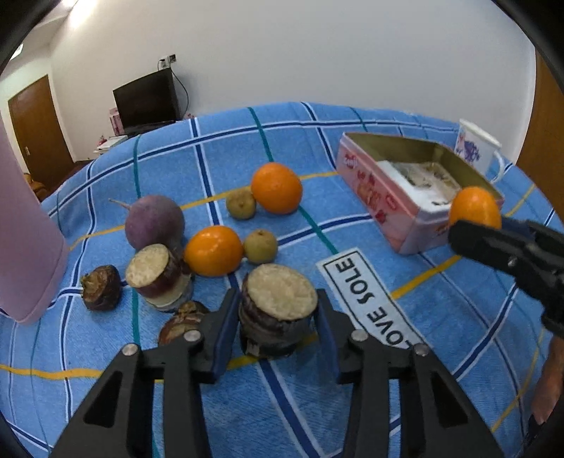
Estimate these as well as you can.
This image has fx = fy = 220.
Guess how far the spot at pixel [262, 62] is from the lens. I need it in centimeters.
around 98.3 centimeters
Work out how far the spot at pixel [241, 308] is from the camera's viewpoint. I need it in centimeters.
around 10.5 centimeters
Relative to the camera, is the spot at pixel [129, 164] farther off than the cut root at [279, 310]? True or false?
true
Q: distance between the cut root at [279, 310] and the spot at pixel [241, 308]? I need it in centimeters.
around 2.1 centimeters
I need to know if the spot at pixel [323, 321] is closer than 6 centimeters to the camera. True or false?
false
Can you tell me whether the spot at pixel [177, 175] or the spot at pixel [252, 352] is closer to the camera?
the spot at pixel [252, 352]
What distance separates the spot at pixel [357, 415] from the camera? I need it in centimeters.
around 4.4 centimeters
